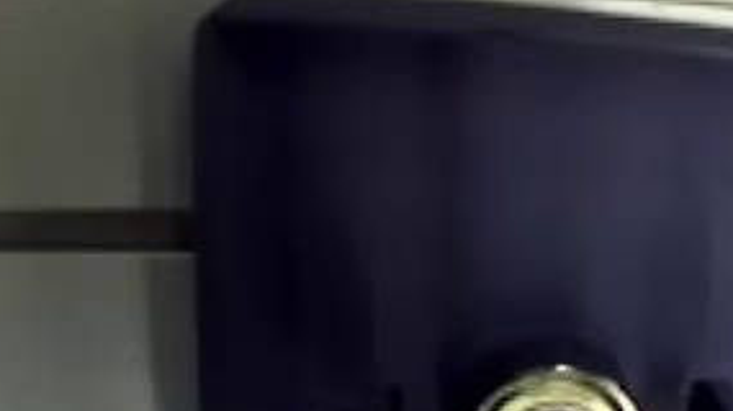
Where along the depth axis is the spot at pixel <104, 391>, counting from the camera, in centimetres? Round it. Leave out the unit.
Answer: 19
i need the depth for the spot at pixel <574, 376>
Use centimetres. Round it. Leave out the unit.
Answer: 17
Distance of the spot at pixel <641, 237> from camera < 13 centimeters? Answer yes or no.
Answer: No.
